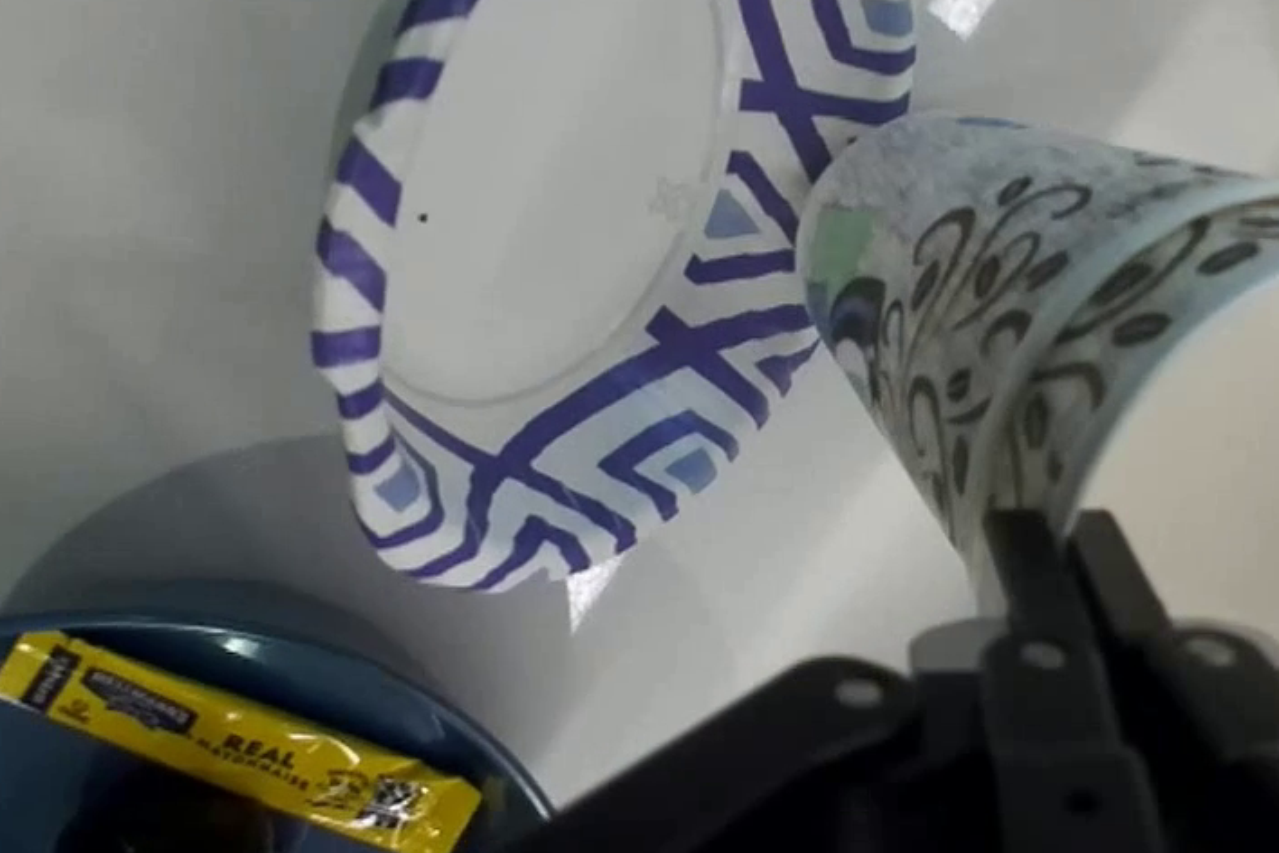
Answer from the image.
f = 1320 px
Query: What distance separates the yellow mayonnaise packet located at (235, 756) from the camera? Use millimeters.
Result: 308 millimeters.
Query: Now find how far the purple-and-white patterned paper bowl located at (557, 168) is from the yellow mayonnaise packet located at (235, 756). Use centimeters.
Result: 15.7 centimeters.
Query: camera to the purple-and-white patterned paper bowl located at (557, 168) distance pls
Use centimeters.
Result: 27.8 centimeters.
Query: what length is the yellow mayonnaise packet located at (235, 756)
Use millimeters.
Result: 109 millimeters.
